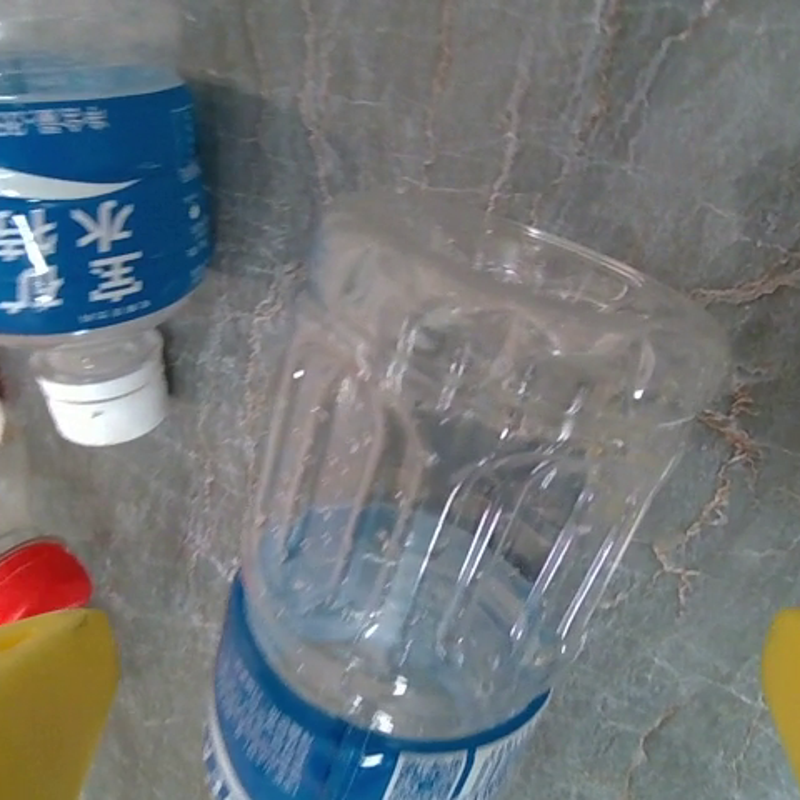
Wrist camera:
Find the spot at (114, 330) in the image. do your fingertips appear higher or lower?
lower
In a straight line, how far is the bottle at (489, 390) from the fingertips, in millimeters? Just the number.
60
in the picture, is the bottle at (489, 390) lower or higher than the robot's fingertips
higher
